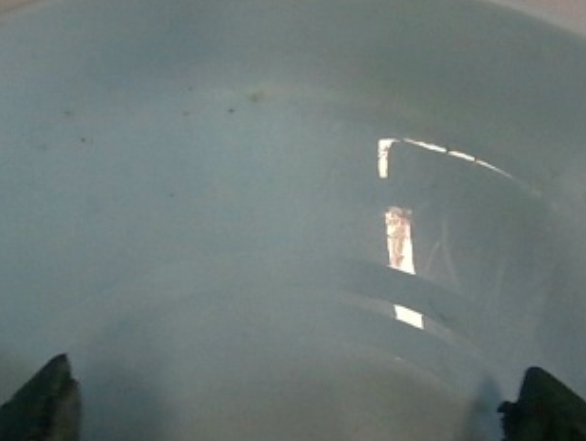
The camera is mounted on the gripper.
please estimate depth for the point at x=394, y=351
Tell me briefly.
The z-distance from the camera to the point at x=394, y=351 is 10.8cm.
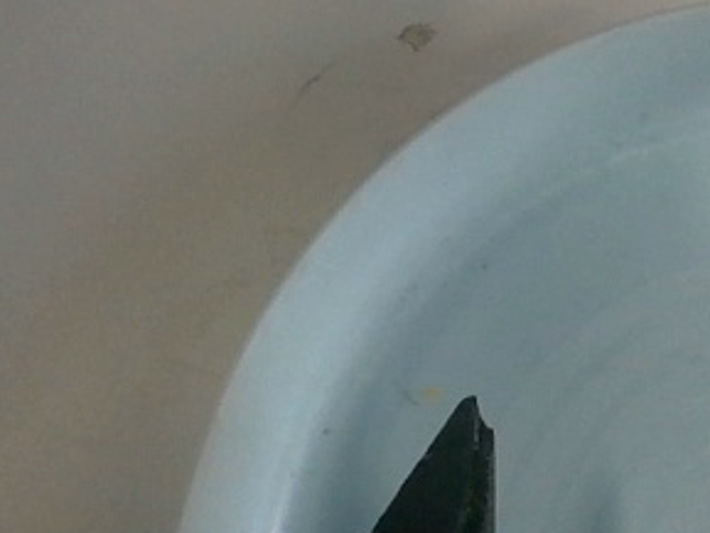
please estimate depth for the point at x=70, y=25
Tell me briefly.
The z-distance from the camera to the point at x=70, y=25 is 18.2cm.
